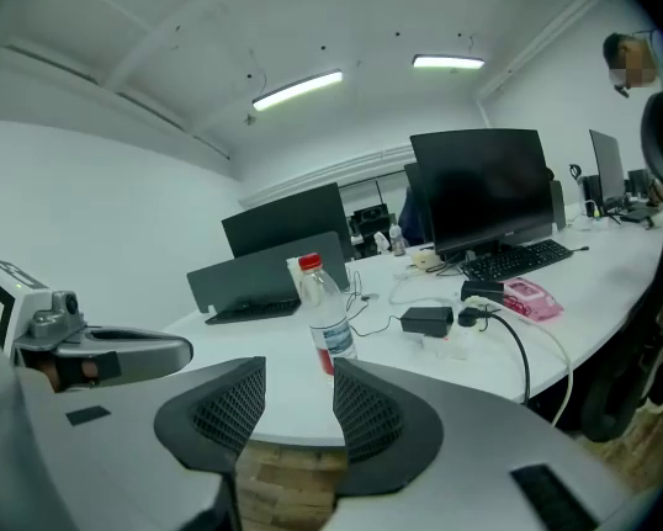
[request] Taking 100 cm as the threshold, is pixel x=222, y=122 beyond it from the camera? Answer yes or no.
[reply] Yes.
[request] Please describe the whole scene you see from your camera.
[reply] I'm looking over a long white desk in a white-walled room lit by two ceiling lights. Dark monitors, a black keyboard, cables, a black box-shaped object and a pink item are on the desk, and a clear bottle stands just beyond my jaws. A person is partly visible at the upper right.
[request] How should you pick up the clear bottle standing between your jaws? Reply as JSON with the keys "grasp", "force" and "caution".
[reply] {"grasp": "close both jaws around the sides of the bottle's body", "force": "gentle, just enough to keep it from slipping", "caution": "keep it upright and clear of the nearby cables"}
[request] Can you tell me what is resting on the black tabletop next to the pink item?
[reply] The tabletop is white, not black, and near the pink item there are cables and a black box-shaped object.
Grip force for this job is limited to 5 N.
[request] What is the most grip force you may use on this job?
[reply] I may use at most 5 N of grip force.
[request] Is pixel x=369, y=154 nearer to the point the photo was taken from than the bottle at x=328, y=317? Answer yes or no.
[reply] No.
